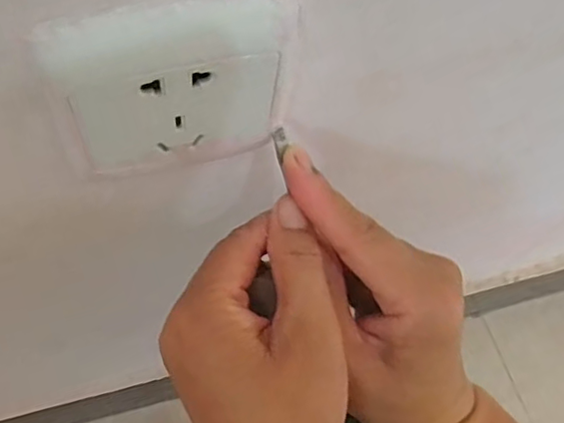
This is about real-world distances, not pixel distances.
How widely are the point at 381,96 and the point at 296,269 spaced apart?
83mm

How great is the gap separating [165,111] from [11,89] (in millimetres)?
52

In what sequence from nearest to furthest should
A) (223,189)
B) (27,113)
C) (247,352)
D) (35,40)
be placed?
(35,40) → (27,113) → (247,352) → (223,189)

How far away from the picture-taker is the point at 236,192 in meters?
0.298

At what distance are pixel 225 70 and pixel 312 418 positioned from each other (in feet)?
0.414

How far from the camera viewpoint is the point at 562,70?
29.0 centimetres

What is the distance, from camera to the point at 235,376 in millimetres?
216

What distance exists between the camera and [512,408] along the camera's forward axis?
67.9cm

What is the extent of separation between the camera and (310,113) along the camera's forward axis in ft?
0.830

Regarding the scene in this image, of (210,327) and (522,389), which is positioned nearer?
(210,327)

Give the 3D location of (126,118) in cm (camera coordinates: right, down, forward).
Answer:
(-5.5, -3.2, 20.6)

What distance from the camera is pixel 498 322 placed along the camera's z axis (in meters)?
0.723

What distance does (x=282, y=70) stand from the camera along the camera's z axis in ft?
0.696

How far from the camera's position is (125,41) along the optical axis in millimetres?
179

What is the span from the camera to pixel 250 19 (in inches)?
7.41

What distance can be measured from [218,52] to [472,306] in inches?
23.77

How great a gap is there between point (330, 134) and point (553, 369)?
564 millimetres

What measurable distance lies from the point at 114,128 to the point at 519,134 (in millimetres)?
223

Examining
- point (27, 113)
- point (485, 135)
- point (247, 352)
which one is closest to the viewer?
point (27, 113)

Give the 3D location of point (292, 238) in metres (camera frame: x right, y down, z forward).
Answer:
(0.003, 0.011, 0.242)

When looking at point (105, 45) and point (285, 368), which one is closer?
point (105, 45)

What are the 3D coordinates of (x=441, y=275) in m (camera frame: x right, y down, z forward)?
(0.061, 0.025, 0.242)
